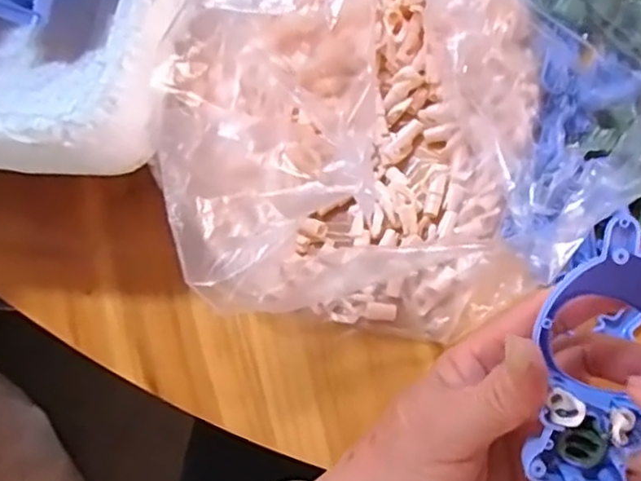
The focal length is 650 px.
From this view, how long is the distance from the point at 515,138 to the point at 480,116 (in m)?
0.020

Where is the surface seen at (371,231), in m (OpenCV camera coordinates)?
(0.026, -0.004, 0.300)

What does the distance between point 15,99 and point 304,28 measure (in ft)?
0.388

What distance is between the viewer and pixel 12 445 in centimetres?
91.0

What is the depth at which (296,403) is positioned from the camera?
0.965ft

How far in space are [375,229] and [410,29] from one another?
0.325 ft

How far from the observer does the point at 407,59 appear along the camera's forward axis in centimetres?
31.2

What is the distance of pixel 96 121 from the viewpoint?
0.257 metres

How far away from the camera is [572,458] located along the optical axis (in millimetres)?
212

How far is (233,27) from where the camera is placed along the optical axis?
0.824 ft

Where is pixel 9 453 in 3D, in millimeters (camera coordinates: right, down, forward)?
(-362, 261, 897)

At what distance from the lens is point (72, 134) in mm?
260

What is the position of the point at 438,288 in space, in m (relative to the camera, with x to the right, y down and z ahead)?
(0.056, 0.022, 0.289)

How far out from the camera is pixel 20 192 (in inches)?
13.85

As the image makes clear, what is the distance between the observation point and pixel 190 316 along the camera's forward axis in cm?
31.5
